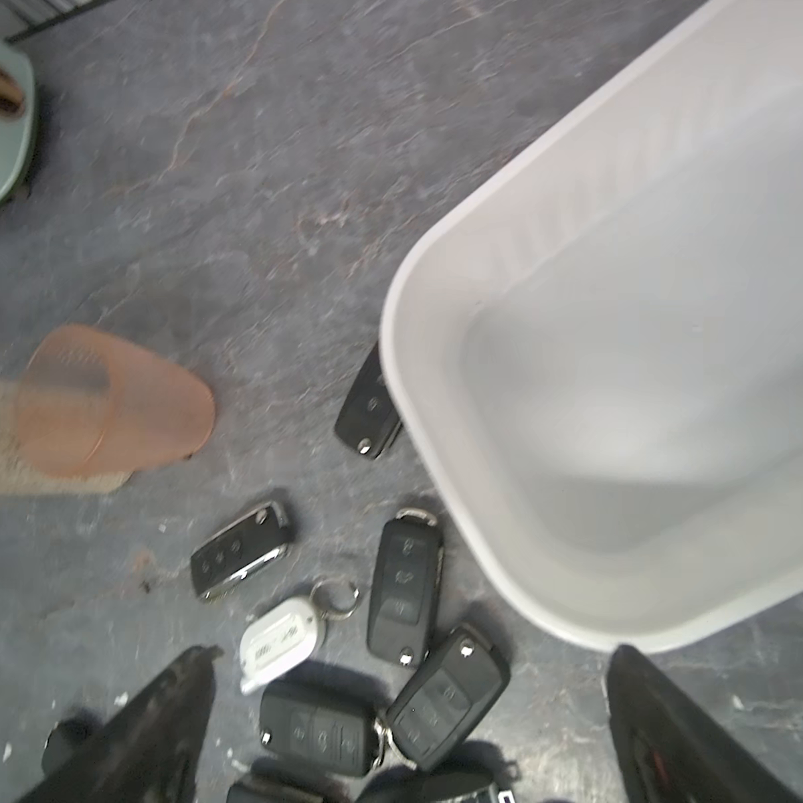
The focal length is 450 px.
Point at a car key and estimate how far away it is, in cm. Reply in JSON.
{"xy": [409, 559], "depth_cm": 22.2}
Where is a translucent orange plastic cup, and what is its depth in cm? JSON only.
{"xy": [110, 408], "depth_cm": 21.7}
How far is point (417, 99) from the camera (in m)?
0.27
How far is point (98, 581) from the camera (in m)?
0.31
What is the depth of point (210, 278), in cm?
31.3
